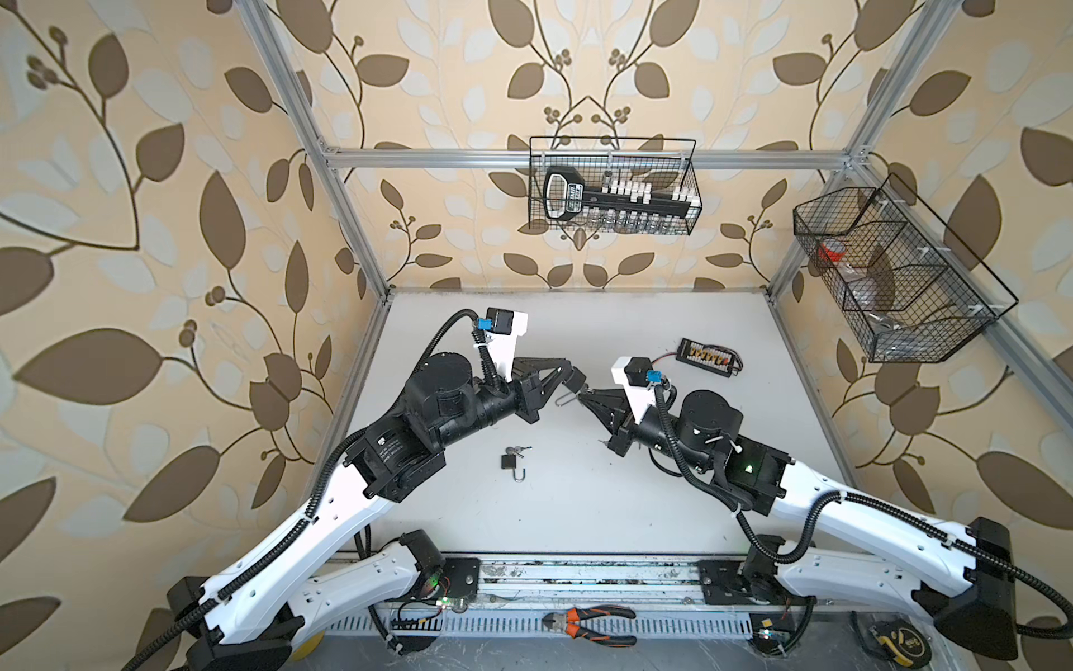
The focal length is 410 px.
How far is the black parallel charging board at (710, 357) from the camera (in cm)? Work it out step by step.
Actual span: about 16.8 cm
Edges: (678, 346), (742, 368)
Apparent span = sqrt((742 - 678)^2 + (368 - 346)^2) = 68 px
Distance = focal length * actual span / apparent span = 410 * 16.8 / 68 = 101.3 cm
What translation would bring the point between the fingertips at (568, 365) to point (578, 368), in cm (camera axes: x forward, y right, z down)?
1.0, 1.5, 0.5
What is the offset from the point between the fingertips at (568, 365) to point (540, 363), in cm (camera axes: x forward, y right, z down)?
-3.5, -4.0, -0.7
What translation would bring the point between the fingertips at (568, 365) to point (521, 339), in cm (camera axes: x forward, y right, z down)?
-6.2, -6.4, -4.0
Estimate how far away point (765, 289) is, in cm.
125.3
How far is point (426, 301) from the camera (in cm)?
122.5
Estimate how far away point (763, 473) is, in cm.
51.1
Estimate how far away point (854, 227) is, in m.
0.901
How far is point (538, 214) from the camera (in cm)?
92.9
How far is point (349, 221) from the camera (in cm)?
105.9
